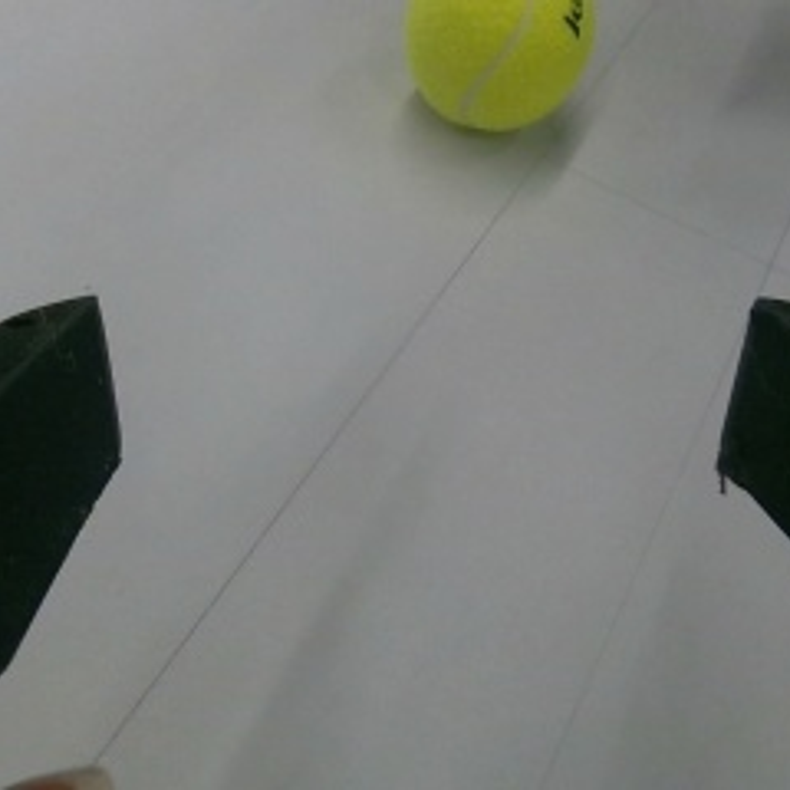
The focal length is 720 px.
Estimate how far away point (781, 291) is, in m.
0.249
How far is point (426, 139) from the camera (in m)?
0.276
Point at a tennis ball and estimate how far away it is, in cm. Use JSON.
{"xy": [498, 51], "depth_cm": 23.3}
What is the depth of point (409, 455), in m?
0.207
